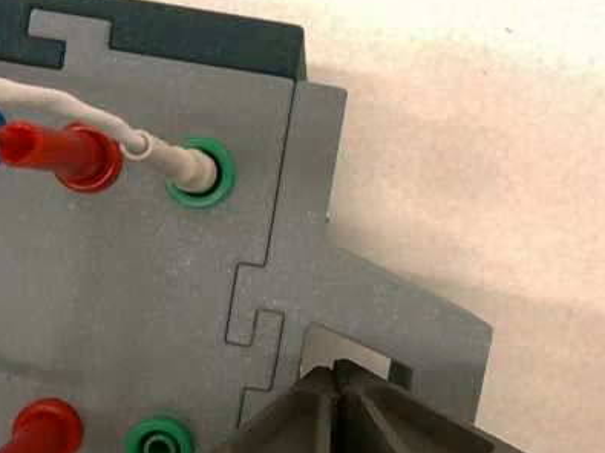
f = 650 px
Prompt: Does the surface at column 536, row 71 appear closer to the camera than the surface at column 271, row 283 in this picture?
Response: no

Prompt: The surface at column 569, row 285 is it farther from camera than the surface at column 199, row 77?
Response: yes

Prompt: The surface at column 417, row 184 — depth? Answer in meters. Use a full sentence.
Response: The depth of the surface at column 417, row 184 is 0.213 meters.

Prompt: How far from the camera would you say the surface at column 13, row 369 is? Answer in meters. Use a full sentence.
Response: The range from the camera to the surface at column 13, row 369 is 0.130 meters.

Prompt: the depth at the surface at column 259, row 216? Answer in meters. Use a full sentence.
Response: The surface at column 259, row 216 lies at roughly 0.127 meters from the camera.

